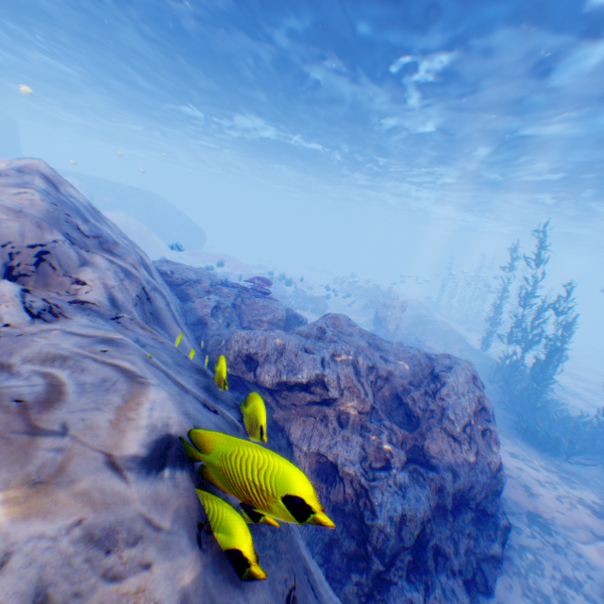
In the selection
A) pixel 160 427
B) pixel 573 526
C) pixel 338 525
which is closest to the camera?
pixel 160 427

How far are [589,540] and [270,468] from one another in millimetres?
8310

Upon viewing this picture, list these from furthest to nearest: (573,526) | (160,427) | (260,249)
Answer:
1. (260,249)
2. (573,526)
3. (160,427)

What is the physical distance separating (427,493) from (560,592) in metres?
3.07

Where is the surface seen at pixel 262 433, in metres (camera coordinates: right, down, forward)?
(-0.40, 1.35, 3.09)

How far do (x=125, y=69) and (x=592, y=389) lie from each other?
35590 mm

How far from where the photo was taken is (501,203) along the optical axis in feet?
96.6

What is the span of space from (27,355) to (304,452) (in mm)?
4351

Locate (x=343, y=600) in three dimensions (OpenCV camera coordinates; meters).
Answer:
(0.57, 4.03, 4.08)

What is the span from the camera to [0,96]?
32.3 metres

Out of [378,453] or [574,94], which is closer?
[378,453]

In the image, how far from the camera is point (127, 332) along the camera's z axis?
3.33m

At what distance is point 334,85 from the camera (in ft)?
47.7

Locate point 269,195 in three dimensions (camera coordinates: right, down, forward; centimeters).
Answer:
(-749, -2443, 6950)

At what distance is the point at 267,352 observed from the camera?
5508 mm

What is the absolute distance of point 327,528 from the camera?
4.63 meters

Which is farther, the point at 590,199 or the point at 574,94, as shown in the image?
the point at 590,199

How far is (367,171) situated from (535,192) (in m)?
13.7

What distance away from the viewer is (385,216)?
5956cm

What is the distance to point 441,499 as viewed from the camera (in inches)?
192

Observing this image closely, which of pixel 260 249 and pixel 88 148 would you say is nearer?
pixel 88 148

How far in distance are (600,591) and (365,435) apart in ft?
15.4

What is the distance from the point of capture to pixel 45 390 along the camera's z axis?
1595 mm
